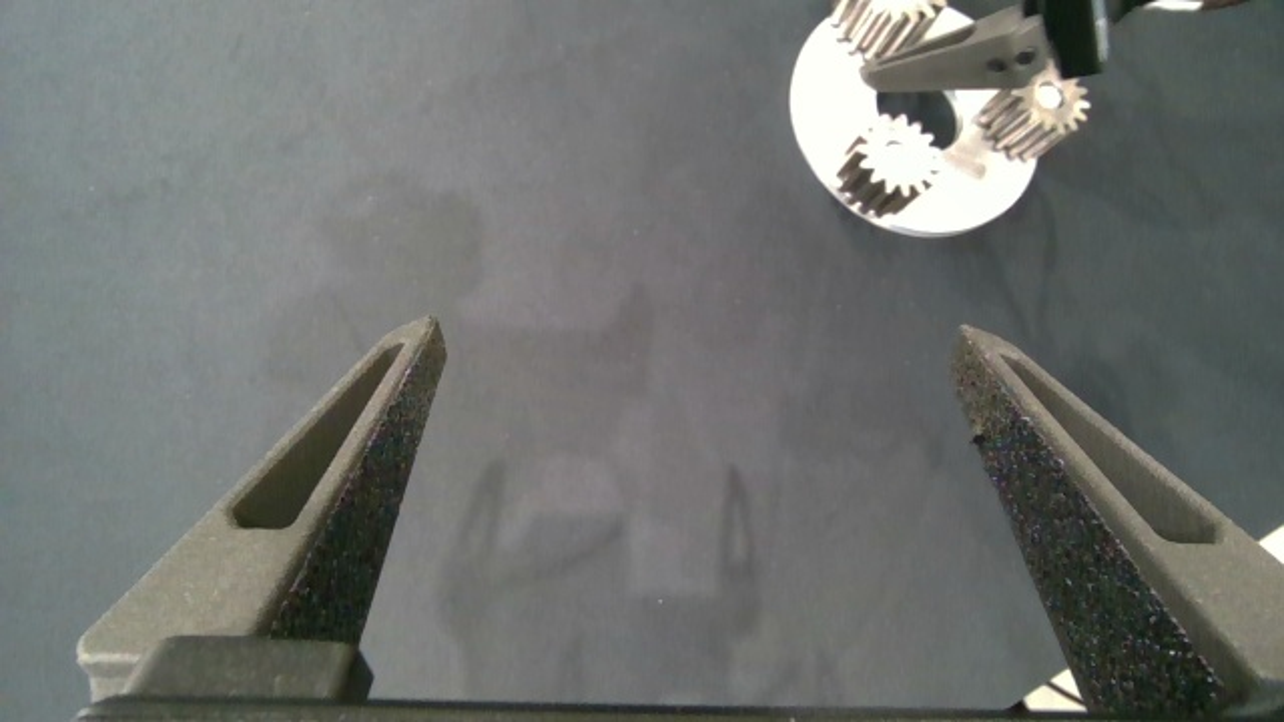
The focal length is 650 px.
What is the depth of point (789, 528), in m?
0.266
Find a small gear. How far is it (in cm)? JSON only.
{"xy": [889, 171], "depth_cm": 26.2}
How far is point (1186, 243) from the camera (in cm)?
32.9
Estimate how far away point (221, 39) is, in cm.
27.2
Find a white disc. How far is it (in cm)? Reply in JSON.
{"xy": [984, 181], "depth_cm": 29.5}
